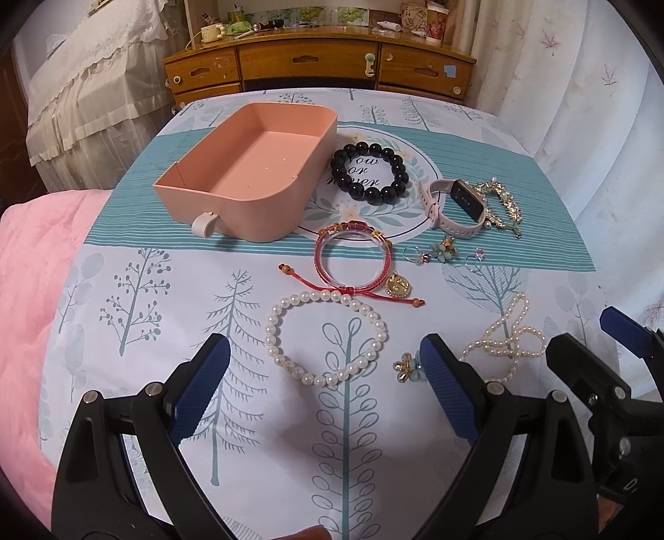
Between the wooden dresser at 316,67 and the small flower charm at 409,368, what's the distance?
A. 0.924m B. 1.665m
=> A.
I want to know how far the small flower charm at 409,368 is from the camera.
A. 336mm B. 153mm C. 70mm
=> B.
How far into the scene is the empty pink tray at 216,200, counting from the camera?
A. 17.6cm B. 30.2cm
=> A.
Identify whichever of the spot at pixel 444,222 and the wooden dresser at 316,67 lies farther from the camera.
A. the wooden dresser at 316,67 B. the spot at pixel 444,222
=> A.
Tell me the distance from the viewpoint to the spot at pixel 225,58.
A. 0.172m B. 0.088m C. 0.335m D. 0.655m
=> D.
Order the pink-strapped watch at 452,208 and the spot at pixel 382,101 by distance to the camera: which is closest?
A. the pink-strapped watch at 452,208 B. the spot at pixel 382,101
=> A.
